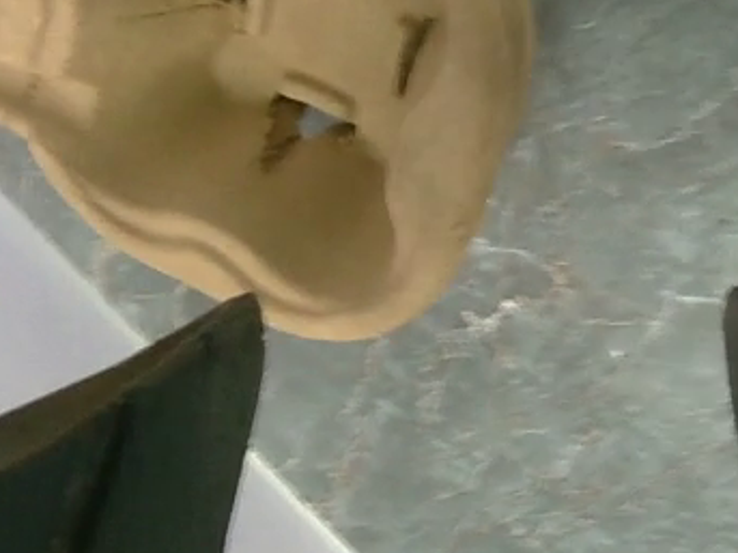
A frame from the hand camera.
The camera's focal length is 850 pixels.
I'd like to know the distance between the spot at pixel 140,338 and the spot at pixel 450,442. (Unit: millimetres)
I get 124mm.

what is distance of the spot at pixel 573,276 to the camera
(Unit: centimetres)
I'd estimate 21.4cm.

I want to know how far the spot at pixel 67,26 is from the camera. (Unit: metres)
That's 0.177m.

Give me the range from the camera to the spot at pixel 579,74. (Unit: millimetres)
It's roughly 182mm from the lens.

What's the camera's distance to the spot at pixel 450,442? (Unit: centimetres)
27.2cm or so.

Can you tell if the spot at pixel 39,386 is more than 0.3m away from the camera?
yep

